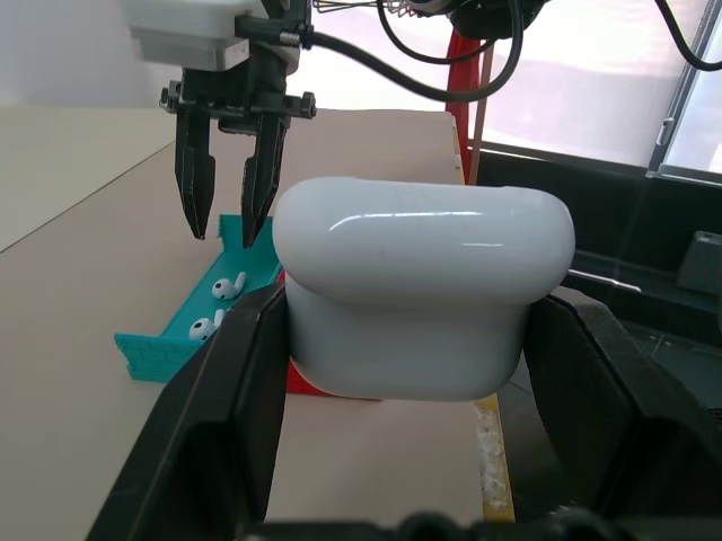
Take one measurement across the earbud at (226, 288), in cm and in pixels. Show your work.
Real size ~ 2.4 cm
Endpoints: (212, 293), (244, 283)
Apparent size = sqrt((244 - 212)**2 + (293 - 283)**2) = 34 px
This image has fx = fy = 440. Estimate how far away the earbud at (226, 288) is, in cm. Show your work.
Distance from the camera = focal length * real size / apparent size = 440 * 2.4 / 34 = 31.1 cm
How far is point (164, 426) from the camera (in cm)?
6.2
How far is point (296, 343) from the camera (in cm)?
9.3
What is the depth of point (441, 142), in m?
0.604
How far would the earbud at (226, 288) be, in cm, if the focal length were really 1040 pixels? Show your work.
Distance from the camera = focal length * real size / apparent size = 1040 * 2.4 / 34 = 73.4 cm
